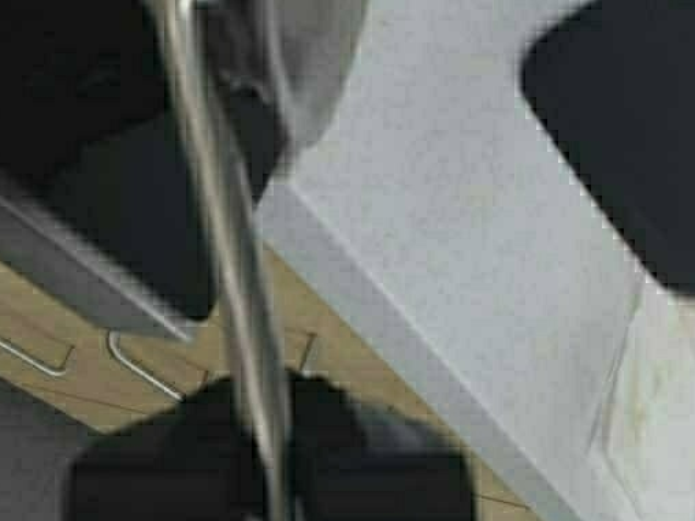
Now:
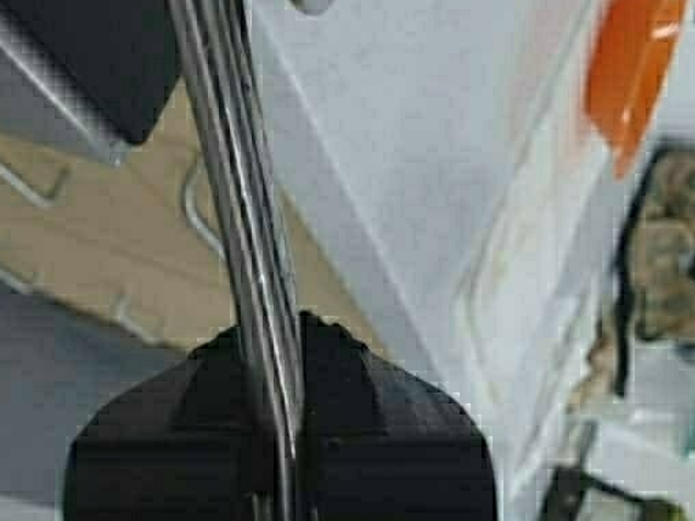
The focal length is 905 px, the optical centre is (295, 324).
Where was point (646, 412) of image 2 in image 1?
out of view
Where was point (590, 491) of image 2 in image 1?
out of view
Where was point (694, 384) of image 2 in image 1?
out of view
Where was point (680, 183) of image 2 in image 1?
out of view
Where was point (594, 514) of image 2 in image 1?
out of view
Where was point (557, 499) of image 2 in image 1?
out of view
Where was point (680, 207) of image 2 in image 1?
out of view
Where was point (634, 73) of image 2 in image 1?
out of view
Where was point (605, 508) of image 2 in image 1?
out of view
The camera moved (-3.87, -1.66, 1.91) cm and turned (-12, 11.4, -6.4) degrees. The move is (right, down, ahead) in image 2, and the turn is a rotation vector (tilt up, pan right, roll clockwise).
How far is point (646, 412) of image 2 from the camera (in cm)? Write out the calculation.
In image 1: out of view, so can't triangulate
Depth by eye ~ 148.4 cm
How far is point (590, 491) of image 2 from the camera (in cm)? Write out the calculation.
In image 1: out of view, so can't triangulate
Depth by eye ~ 150.0 cm
